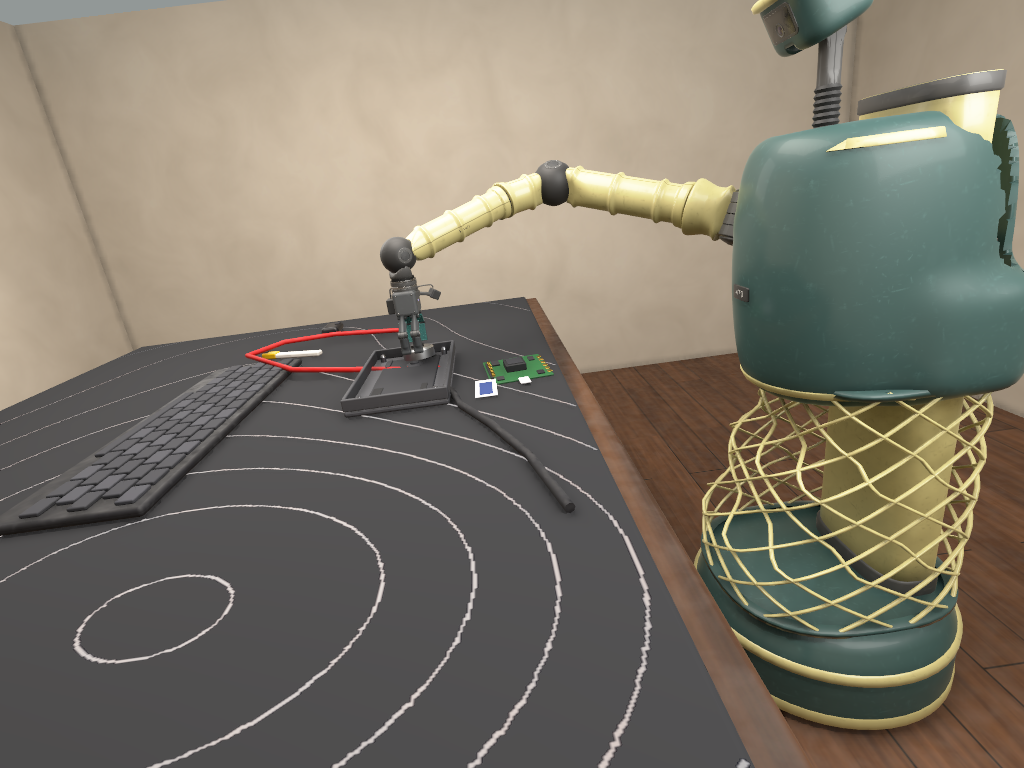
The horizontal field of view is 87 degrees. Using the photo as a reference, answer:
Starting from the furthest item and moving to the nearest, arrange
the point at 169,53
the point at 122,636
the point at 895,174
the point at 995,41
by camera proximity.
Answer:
the point at 169,53 → the point at 995,41 → the point at 895,174 → the point at 122,636

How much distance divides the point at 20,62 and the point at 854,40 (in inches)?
169.58

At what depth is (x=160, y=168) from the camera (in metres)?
2.91

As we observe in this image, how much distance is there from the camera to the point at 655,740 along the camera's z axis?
16.64 inches

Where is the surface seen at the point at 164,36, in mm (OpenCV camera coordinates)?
(-1750, -1750, 2716)

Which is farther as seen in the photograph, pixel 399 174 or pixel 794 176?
pixel 399 174

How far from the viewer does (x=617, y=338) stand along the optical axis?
3.39 m

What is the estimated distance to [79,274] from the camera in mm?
2877

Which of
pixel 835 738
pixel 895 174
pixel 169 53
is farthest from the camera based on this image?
pixel 169 53

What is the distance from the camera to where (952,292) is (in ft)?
2.93

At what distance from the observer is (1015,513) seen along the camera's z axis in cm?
170.5

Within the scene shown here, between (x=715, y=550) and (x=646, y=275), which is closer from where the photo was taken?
(x=715, y=550)

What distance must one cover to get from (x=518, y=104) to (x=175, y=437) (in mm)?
2531

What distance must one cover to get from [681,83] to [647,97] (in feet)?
0.64

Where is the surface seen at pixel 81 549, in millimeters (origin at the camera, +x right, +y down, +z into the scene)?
(-631, 243, 790)

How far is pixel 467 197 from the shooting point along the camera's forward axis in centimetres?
305.8

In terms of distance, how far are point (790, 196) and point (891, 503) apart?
23.62 inches

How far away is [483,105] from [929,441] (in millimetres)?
2666

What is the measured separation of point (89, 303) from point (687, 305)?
3.40 metres

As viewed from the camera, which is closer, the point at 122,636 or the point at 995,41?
the point at 122,636

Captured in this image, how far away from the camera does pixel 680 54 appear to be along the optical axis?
2.89 m

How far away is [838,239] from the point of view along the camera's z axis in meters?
0.90

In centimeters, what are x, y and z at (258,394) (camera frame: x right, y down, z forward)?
(-63.1, 2.6, 134.4)
